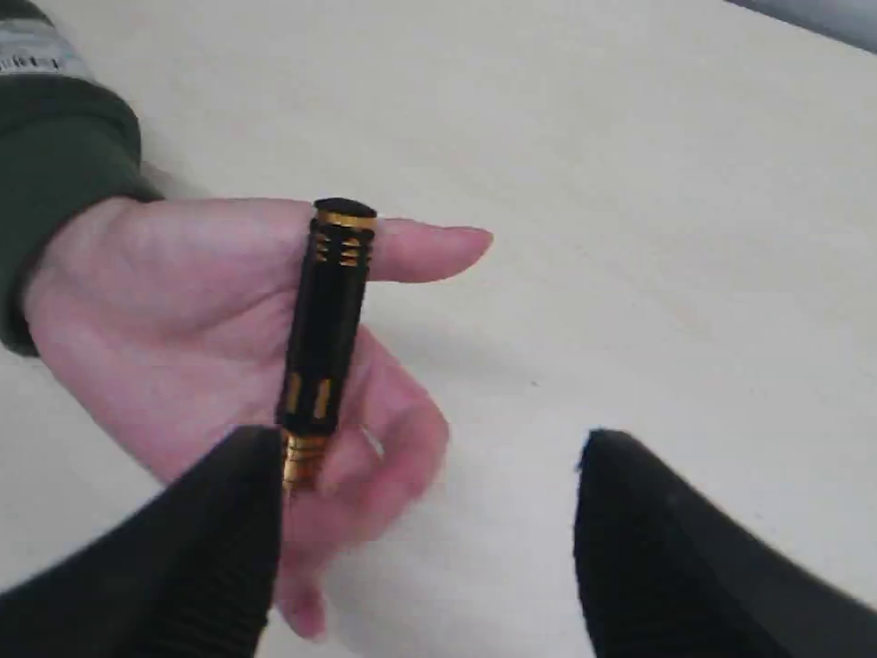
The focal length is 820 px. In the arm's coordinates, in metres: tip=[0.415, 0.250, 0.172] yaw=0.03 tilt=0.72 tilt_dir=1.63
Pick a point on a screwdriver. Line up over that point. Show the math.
Screwdriver: at (327, 330)
Spot straight below the gripper: (430, 559)
Gap right in the image ≈ -0.027 m
Gap up in the image ≈ 0.048 m
Image right, in the arm's axes = (cos(yaw), sin(yaw)) = (cos(0.03), sin(0.03)) = (1.000, 0.030)
Image up, in the arm's axes = (-sin(yaw), cos(yaw)) = (-0.030, 1.000)
Move = gap right × image right + gap up × image up = -0.027 × (1.000, 0.030) + 0.048 × (-0.030, 1.000) = (-0.028, 0.047) m
Goal = tip + move = (0.415, 0.250) + (-0.028, 0.047) = (0.387, 0.297) m
Distance to move = √((-0.028)² + 0.047²) = 0.055 m
Lined up to begin with (within 0.02 m)? 0.055 ≥ 0.02, so no
